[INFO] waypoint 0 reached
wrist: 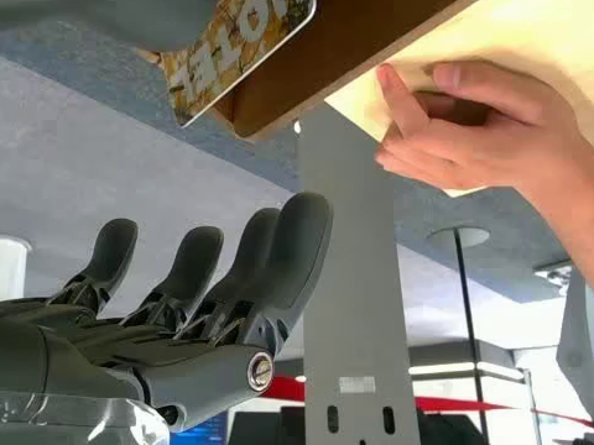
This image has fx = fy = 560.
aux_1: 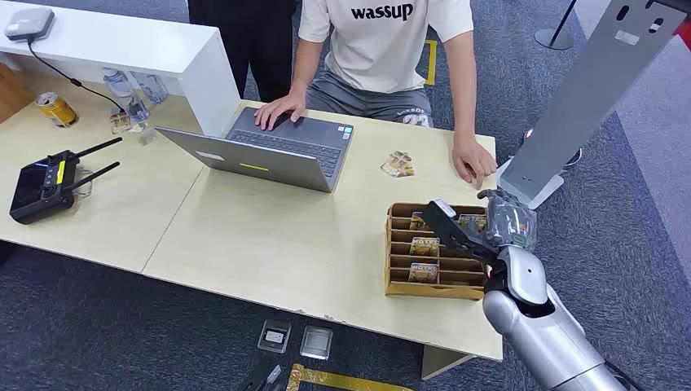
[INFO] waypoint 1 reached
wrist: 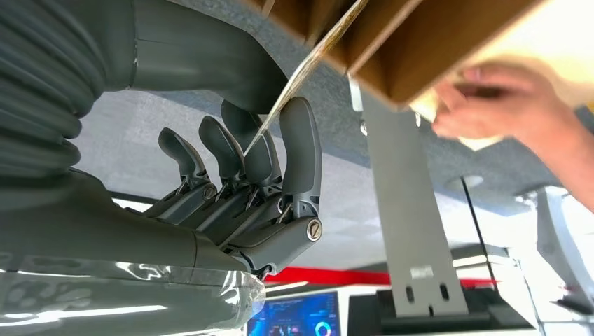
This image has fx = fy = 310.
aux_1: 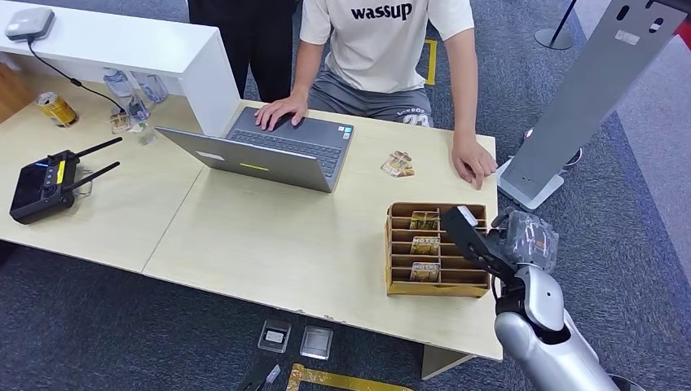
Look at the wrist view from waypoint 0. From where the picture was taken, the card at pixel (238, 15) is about 4.0 inches away.
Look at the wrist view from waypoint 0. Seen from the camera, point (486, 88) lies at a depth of 11.0 inches.
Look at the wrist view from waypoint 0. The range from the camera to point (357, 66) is 4.1 inches.
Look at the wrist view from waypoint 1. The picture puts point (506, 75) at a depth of 10.0 inches.
